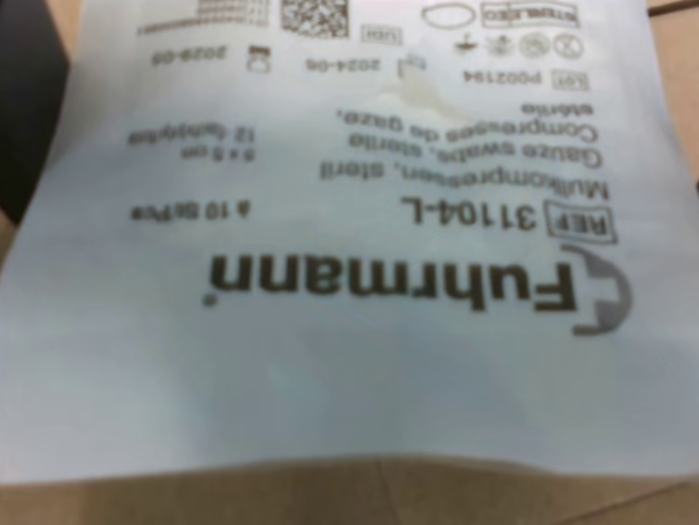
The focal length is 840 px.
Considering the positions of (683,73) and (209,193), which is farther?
(683,73)

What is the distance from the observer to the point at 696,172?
0.127 m

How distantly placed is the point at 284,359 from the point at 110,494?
0.035 m

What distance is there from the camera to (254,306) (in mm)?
82

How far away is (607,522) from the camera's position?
10.0cm

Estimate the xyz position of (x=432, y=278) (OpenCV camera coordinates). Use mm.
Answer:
(8, 2, 80)

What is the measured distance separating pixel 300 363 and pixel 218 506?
30mm

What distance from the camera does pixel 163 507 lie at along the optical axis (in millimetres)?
99

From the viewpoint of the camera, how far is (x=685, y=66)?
0.452 feet

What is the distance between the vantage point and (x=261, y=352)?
8.0 centimetres

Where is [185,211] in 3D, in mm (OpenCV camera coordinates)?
(-17, -5, 87)

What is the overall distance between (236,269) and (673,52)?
0.092 metres

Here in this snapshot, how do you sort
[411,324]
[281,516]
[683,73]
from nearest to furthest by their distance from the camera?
[411,324] → [281,516] → [683,73]

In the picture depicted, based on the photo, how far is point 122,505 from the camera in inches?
3.92

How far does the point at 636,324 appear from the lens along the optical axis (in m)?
0.079

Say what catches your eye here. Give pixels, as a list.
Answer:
- cotton packet [376,244]

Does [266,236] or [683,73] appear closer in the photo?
[266,236]

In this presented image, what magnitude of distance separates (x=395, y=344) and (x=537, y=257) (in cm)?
1.7
